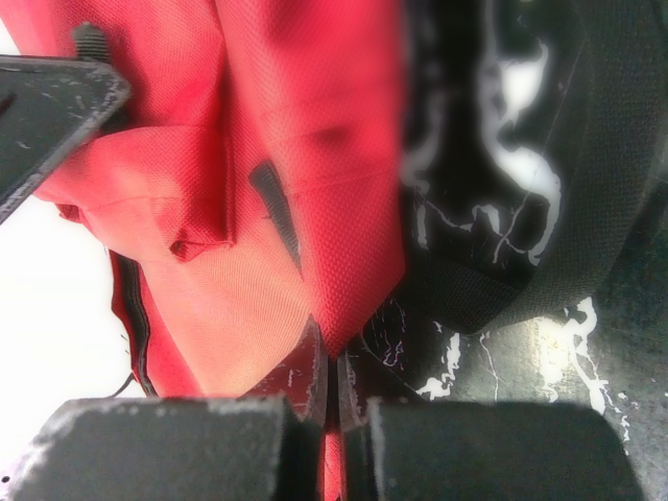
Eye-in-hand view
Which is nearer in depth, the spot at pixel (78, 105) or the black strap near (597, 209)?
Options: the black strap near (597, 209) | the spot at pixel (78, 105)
the black strap near (597, 209)
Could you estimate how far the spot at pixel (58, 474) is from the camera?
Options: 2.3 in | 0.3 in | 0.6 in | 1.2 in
1.2 in
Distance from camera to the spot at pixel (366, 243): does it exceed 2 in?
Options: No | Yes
Yes
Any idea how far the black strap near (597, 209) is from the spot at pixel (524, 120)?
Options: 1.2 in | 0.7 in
1.2 in
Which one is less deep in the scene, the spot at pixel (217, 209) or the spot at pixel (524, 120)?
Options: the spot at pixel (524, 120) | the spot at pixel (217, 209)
the spot at pixel (524, 120)
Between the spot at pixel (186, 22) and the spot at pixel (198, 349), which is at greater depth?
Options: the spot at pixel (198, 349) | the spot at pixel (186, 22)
the spot at pixel (198, 349)
